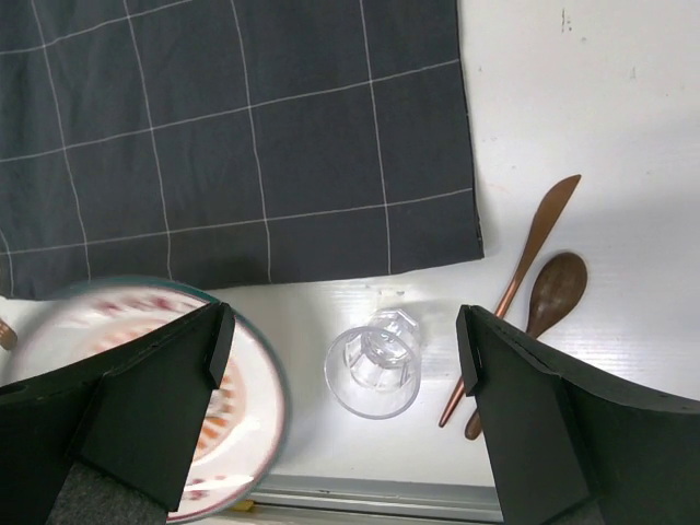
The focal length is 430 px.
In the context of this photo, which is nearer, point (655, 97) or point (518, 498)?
point (518, 498)

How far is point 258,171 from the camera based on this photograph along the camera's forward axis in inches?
13.41

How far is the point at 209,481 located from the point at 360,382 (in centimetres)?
13.6

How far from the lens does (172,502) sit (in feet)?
0.360

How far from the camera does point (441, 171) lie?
0.304 m

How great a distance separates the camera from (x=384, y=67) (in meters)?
0.302

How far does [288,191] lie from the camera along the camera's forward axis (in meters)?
0.338

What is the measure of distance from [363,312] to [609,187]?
0.644 feet

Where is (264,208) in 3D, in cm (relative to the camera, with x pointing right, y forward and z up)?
(-7.7, 34.5, 4.1)

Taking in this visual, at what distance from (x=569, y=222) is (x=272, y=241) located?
0.724ft

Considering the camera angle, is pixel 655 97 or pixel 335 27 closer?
pixel 655 97

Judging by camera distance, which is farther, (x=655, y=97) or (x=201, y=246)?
(x=201, y=246)

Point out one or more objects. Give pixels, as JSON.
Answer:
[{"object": "glass", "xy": [374, 366]}]

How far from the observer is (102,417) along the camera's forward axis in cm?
8.0

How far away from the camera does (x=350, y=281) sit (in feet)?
1.126

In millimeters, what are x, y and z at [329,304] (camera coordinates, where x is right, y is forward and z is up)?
(-24, 351, -37)

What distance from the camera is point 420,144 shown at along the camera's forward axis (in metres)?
0.306

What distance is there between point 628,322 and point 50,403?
327 mm
